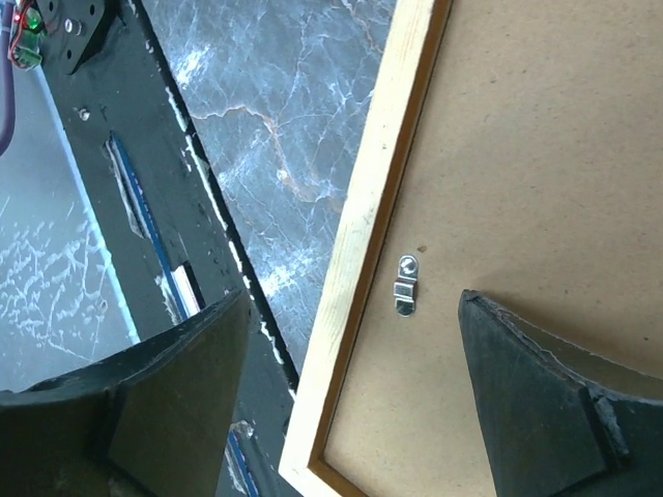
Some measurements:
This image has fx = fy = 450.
Operator: Find a small silver metal turn clip. Give the pixel, then the depth in centimetres.
Robot: (405, 285), 16 cm
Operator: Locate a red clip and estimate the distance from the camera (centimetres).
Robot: I can't find the red clip in this picture.
